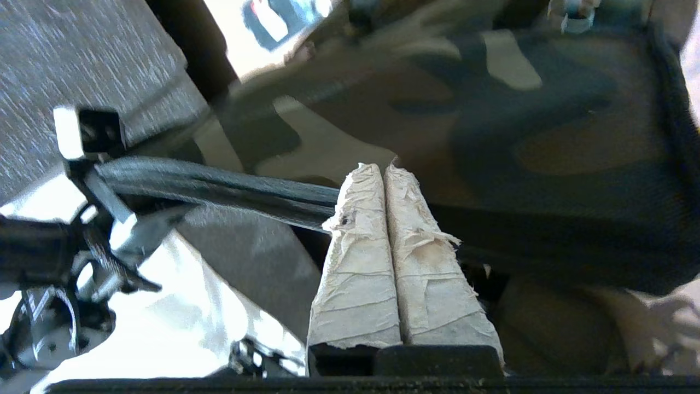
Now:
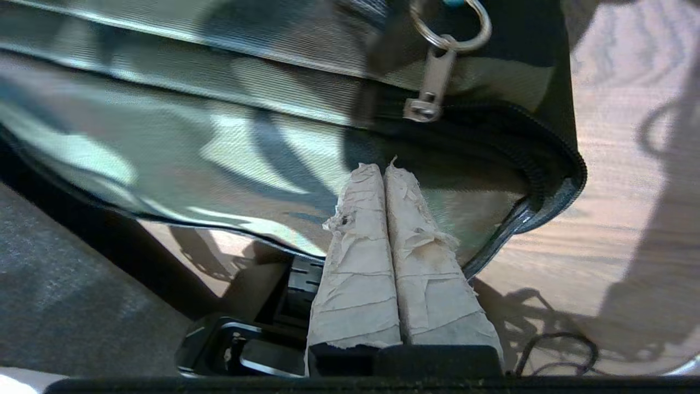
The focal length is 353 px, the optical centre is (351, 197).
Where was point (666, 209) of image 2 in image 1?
out of view
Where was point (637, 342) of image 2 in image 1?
out of view
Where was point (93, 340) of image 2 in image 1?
[279, 292]
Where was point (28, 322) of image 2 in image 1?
[247, 266]
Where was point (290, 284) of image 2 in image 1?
hidden
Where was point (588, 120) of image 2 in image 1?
out of view
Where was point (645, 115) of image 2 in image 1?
out of view
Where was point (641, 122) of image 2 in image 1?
out of view
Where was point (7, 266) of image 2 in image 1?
[243, 225]
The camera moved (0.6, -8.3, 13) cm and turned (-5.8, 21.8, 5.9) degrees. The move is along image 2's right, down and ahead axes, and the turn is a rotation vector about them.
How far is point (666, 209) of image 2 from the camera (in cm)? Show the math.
Match in image 1: out of view, so can't triangulate
Depth ≈ 35.5 cm
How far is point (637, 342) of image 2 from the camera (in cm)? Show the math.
Match in image 1: out of view, so can't triangulate
Depth ≈ 54.5 cm
